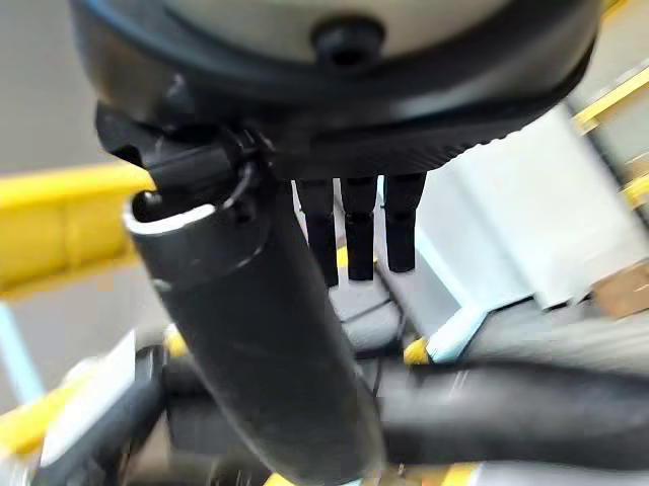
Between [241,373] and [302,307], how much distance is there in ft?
0.067

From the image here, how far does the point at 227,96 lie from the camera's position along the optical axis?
48 mm

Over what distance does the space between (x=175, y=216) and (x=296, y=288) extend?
0.026 metres

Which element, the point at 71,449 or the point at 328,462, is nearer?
the point at 328,462

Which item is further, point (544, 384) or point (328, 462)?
point (544, 384)

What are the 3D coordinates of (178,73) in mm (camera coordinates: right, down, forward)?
(-21, -26, 45)

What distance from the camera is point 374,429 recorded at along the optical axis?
93 millimetres

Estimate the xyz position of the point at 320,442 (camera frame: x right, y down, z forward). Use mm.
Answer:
(0, 51, 81)

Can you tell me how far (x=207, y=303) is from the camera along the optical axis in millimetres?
60

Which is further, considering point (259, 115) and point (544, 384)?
point (544, 384)

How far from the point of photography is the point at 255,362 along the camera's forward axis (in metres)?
0.067

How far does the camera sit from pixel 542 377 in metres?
0.147

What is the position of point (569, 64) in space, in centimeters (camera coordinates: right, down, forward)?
(4.2, -3.1, 5.1)

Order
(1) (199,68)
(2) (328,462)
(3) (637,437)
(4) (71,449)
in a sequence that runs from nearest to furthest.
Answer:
(1) (199,68) → (2) (328,462) → (3) (637,437) → (4) (71,449)

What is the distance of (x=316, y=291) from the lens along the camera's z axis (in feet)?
0.224

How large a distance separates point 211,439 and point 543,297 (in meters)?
2.116

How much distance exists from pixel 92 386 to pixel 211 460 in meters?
0.093

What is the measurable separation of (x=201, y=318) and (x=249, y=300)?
0.42 inches

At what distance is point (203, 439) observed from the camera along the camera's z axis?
19.5 centimetres

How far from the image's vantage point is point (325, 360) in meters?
0.072

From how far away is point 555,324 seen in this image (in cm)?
148.6

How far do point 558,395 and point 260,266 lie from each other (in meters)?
0.158

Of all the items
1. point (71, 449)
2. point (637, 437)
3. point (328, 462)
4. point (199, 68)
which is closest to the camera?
point (199, 68)
